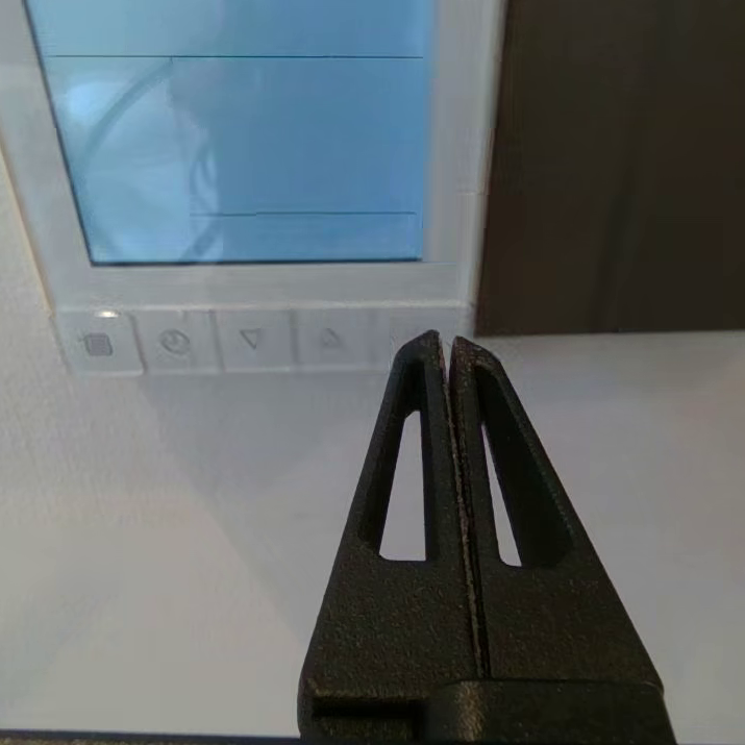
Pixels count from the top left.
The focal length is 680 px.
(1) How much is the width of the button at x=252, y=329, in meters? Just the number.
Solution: 0.016
